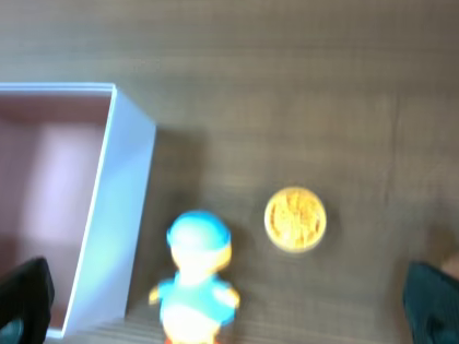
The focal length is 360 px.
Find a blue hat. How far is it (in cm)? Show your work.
Pixel: (198, 233)
Opposite edges: (169, 230), (228, 230)
Apparent size = 228 - 169 = 59 px
Real size: about 5.0 cm
Depth = focal length * real size / apparent size = 360 * 5.0 / 59 = 30.5 cm
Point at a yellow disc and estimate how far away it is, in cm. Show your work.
Pixel: (295, 213)
Opposite edges: (295, 187), (295, 252)
Apparent size = 252 - 187 = 65 px
Real size: about 5.5 cm
Depth = focal length * real size / apparent size = 360 * 5.5 / 65 = 30.5 cm
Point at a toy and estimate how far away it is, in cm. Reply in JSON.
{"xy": [198, 298], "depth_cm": 28.0}
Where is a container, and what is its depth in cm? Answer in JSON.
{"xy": [21, 189], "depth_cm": 38.4}
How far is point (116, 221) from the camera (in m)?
0.303
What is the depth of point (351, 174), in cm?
32.8
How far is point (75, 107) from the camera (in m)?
0.344
